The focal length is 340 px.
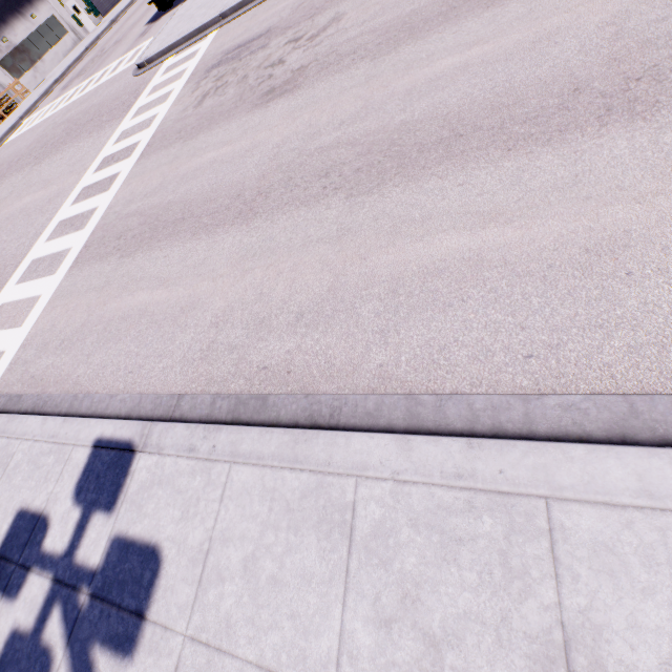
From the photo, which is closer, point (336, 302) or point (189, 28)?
point (336, 302)

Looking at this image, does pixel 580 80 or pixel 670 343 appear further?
pixel 580 80

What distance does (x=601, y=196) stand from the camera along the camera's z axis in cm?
316

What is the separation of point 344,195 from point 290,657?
485 cm

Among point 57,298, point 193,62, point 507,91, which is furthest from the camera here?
point 193,62

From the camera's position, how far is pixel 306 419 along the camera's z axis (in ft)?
10.6

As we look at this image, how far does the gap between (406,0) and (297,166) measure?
489 centimetres

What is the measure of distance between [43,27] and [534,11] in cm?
4667

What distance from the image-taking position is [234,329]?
438cm

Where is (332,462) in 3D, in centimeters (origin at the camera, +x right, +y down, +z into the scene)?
(-3, 102, 270)

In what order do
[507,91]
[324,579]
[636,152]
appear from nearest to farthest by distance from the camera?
[324,579] < [636,152] < [507,91]

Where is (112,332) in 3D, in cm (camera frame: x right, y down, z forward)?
(-369, -6, 556)

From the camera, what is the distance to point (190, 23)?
46.8 ft

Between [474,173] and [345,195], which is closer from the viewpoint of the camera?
[474,173]

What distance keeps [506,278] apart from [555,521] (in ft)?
6.66

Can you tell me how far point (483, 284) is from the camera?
3230 millimetres

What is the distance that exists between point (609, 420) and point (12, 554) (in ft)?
19.4

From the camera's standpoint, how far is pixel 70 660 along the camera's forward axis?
9.30 ft

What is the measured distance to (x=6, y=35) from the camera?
2869 centimetres

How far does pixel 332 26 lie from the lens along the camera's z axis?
8086 mm

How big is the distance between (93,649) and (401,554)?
109 inches

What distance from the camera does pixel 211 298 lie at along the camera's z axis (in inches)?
193

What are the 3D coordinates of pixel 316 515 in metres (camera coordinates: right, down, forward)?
(-0.15, 1.38, 2.58)
